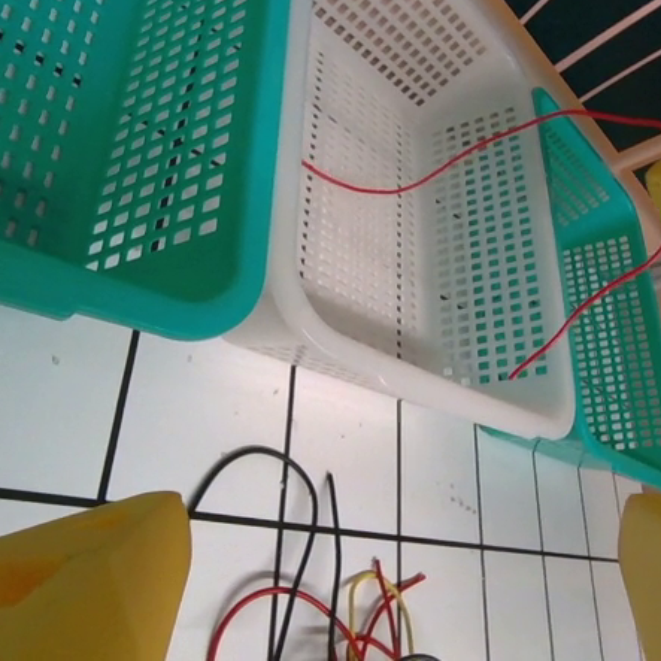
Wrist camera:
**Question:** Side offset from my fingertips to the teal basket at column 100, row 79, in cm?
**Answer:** 15.6 centimetres left

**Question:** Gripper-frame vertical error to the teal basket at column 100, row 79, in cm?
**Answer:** 4.2 centimetres up

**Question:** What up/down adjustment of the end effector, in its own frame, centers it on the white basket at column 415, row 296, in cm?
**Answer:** 13.1 centimetres down

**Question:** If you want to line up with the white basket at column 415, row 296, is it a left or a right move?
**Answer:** Right

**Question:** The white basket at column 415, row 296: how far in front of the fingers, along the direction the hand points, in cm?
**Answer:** 35.9 centimetres

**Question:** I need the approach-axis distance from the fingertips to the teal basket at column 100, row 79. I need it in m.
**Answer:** 0.257 metres

